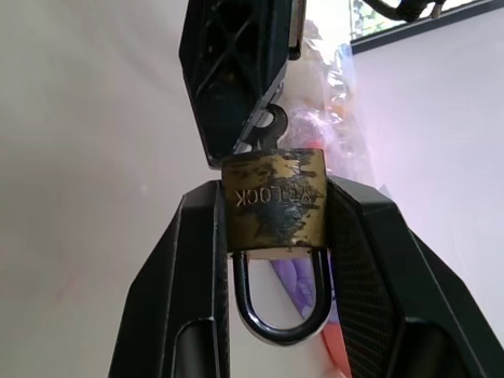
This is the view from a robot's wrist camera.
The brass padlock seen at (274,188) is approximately 2.2 centimeters in width.
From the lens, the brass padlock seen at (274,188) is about 9.0 centimeters away.
